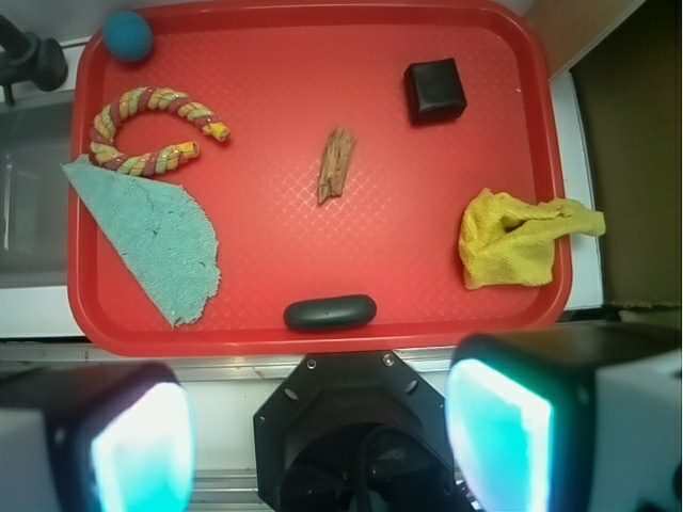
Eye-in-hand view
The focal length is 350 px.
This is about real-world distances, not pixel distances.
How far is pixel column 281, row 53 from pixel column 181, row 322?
The vector from pixel column 281, row 53 to pixel column 181, row 322 has a length of 26.4 centimeters.
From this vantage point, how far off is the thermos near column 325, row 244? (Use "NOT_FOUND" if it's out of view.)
NOT_FOUND
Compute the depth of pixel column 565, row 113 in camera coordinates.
Along the camera's viewing axis, pixel column 565, row 113 is 32.9 centimeters out.
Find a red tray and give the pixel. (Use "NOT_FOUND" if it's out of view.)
column 308, row 337
